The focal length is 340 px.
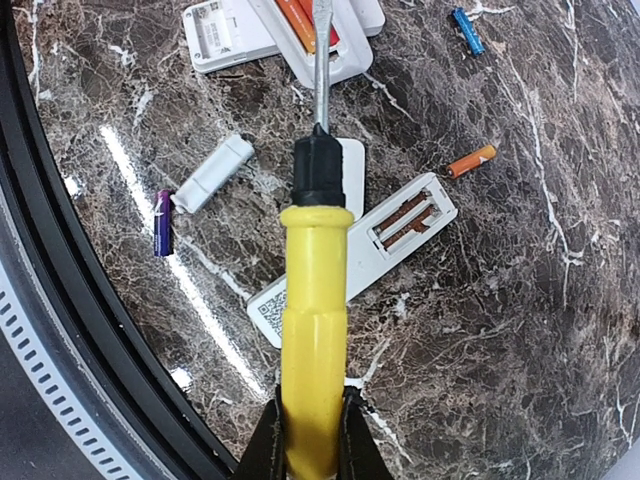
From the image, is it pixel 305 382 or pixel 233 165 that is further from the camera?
pixel 233 165

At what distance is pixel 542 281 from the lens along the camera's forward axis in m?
0.25

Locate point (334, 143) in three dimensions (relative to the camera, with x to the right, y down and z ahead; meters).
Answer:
(0.006, -0.024, 0.083)

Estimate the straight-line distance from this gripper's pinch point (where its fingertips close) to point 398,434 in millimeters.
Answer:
194

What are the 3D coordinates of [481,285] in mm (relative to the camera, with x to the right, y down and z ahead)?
(131, 34, 239)

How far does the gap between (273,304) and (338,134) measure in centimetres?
11.8

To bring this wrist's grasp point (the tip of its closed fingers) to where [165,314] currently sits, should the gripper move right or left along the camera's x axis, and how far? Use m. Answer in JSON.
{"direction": "left", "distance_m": 0.100}

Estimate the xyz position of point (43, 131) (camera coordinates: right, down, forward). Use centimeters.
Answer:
(-20.4, -8.3, 19.8)

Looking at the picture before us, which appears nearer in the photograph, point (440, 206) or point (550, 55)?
point (440, 206)

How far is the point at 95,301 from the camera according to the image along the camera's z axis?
0.21 m

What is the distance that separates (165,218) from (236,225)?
0.05 metres

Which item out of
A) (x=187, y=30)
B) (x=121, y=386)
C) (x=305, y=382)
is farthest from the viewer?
(x=121, y=386)

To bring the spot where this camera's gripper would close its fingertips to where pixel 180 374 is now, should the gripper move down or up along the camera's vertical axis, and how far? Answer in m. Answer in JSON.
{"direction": "down", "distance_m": 0.044}

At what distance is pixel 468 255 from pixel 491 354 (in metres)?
0.09

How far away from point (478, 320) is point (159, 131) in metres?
0.27

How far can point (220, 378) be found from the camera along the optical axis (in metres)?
0.22

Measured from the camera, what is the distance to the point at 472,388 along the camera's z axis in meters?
0.24

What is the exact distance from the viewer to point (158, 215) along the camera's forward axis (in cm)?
20.6

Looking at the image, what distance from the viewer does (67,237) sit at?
206mm

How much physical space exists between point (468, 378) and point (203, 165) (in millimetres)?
257

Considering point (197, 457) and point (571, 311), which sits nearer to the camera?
point (197, 457)

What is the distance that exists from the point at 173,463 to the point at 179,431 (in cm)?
3.6

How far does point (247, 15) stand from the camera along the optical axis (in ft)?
0.64

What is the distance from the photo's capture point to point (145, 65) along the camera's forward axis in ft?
0.67

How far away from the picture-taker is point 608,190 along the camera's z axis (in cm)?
25.1

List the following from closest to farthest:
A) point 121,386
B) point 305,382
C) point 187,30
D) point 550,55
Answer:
point 305,382 < point 187,30 < point 121,386 < point 550,55

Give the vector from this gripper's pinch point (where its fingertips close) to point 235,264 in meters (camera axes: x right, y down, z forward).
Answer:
(-0.049, -0.036, 0.126)
